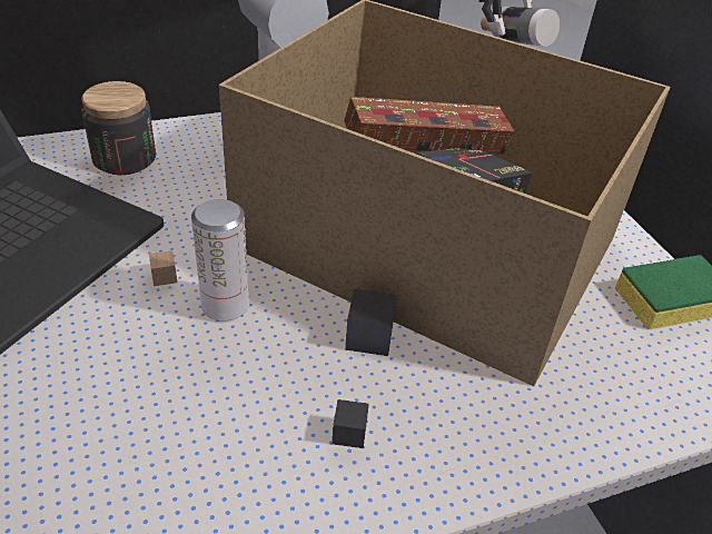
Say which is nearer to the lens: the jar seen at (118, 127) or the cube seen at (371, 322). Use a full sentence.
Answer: Between the cube seen at (371, 322) and the jar seen at (118, 127), the nearer to the camera turns out to be the cube.
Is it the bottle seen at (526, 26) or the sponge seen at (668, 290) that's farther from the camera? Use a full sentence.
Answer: As for the bottle seen at (526, 26) and the sponge seen at (668, 290), the farther away is the bottle.
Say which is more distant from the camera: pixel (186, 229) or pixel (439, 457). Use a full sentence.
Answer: Between pixel (186, 229) and pixel (439, 457), the more distant from the lens is pixel (186, 229).
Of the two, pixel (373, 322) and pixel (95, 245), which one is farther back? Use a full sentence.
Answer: Of the two, pixel (373, 322) and pixel (95, 245), the farther is pixel (95, 245).
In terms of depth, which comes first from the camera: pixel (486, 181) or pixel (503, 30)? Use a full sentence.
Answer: In this photo, of pixel (486, 181) and pixel (503, 30), the one closer to the camera is pixel (486, 181).
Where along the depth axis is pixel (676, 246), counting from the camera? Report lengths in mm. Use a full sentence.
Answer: Judging by eye, pixel (676, 246) is 1204 millimetres from the camera.
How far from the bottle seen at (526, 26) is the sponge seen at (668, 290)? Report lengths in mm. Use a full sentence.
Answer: Measured point to point, the sponge seen at (668, 290) and the bottle seen at (526, 26) are 574 millimetres apart.
